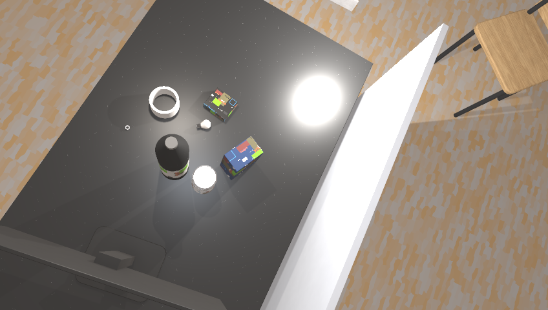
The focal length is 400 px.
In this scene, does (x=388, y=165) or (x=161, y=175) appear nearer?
(x=388, y=165)

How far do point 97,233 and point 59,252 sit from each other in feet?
0.975

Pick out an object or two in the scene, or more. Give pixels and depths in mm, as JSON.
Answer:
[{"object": "can", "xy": [203, 179], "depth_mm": 1179}, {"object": "bottle", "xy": [172, 156], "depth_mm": 1019}, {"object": "box", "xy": [220, 104], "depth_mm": 1327}]

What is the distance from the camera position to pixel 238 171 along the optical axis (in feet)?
3.843

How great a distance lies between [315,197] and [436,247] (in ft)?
3.861

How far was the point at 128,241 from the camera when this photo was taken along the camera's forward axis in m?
1.191

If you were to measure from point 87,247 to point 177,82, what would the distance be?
0.586 meters

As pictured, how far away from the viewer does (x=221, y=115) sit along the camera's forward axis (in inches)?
51.94

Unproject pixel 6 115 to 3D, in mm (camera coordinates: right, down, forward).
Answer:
(-1363, -203, 2032)

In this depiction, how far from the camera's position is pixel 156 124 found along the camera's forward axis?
129.5 cm

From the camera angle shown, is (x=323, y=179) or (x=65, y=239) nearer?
(x=65, y=239)

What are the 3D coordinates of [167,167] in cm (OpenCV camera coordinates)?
(-28.6, 3.4, 107.2)

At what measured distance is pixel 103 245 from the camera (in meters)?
1.174

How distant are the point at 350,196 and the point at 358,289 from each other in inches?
47.99

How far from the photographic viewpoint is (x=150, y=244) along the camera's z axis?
120.2 cm

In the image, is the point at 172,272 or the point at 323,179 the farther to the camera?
the point at 323,179

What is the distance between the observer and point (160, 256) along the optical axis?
120.0 centimetres

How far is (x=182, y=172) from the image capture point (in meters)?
1.182
